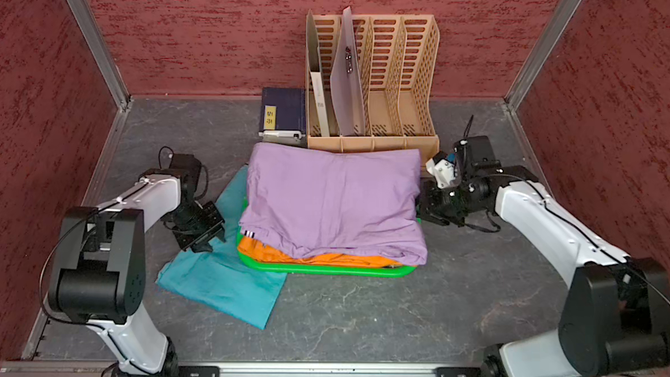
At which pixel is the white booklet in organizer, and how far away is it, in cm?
(320, 102), 92.4 cm
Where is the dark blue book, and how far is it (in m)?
(282, 108), 1.201 m
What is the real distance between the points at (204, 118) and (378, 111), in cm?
50.9
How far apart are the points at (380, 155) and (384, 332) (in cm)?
36.2
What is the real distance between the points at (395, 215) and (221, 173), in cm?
46.1
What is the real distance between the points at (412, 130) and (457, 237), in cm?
32.8
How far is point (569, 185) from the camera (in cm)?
103.0
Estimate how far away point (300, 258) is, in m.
0.822
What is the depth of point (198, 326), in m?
0.827
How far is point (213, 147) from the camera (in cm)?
111.8
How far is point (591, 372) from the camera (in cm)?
44.8
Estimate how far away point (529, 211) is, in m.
0.567
